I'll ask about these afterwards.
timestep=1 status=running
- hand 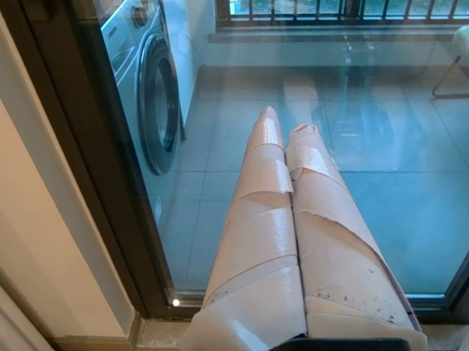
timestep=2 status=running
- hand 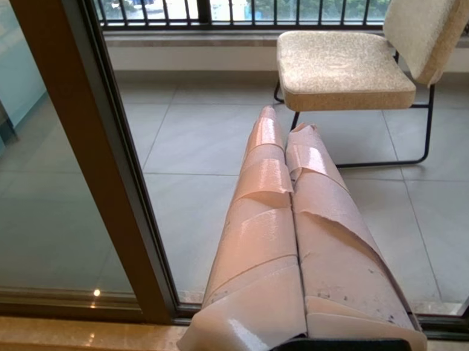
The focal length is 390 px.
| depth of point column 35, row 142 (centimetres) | 77.1 |
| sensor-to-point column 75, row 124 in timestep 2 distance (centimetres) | 72.3 |
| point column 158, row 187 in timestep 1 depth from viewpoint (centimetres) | 92.4 |
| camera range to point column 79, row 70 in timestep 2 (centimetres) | 64.5 |
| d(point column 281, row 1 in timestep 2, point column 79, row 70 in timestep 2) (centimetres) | 183.7 |
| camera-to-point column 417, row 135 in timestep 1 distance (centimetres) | 77.2 |
